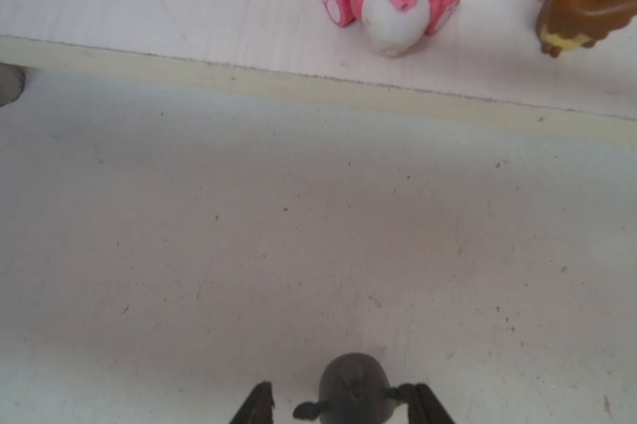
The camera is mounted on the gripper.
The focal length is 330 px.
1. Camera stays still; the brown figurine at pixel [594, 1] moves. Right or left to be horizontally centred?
Left.
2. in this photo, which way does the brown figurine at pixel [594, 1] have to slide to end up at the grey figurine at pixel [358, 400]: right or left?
Left.
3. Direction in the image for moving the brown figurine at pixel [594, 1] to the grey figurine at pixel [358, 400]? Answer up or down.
Down.
